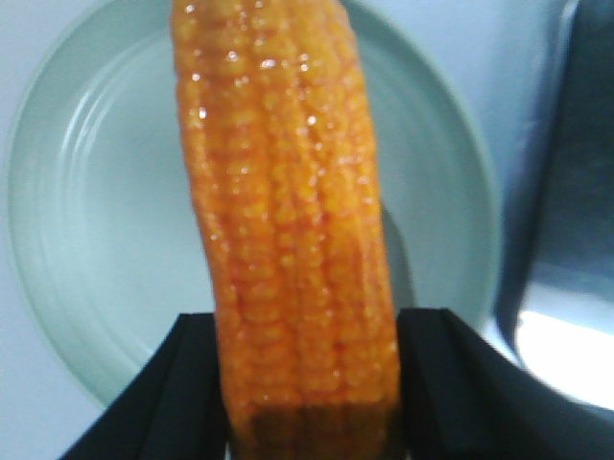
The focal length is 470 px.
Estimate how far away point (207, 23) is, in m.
0.08
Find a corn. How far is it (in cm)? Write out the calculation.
Location: (278, 138)
Edge pixels: (203, 238), (380, 218)
Size in the image = sqrt((380 - 203)^2 + (238 - 218)^2) = 178 px
Real size ≈ 3.3 cm
Depth = focal length * real size / size in the image = 470 * 3.3 / 178 = 8.7 cm
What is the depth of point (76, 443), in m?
0.07
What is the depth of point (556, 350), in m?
0.15
